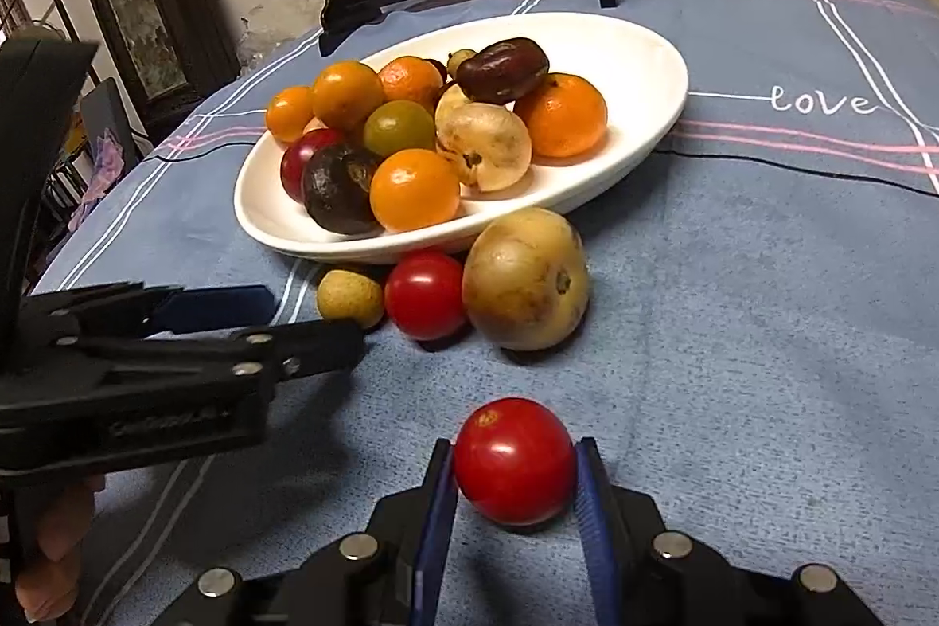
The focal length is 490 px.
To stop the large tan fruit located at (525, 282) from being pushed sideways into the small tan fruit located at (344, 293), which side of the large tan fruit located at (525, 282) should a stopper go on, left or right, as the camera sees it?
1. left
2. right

1

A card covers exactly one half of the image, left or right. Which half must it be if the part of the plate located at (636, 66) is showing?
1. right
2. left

2

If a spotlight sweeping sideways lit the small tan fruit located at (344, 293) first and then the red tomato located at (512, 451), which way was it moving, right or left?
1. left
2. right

2

